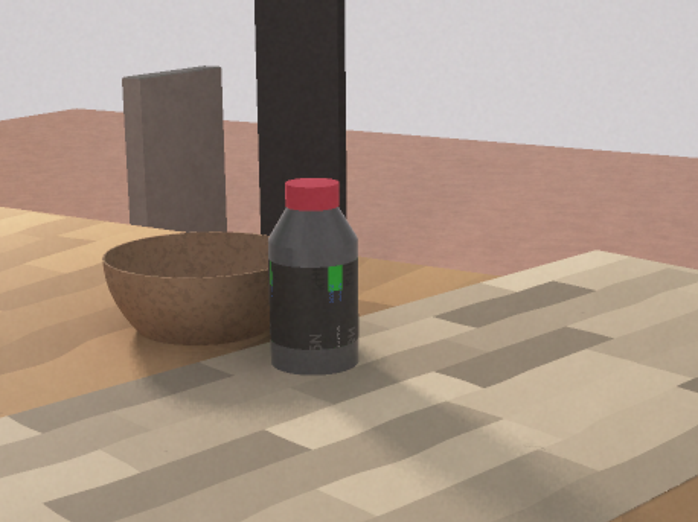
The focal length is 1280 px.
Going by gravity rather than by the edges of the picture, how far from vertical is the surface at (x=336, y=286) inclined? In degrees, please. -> 0°.
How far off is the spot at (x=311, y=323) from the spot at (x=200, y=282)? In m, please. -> 0.077 meters.
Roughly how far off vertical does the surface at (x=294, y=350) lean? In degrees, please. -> 1°.
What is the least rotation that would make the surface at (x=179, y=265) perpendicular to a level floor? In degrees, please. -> 19°.
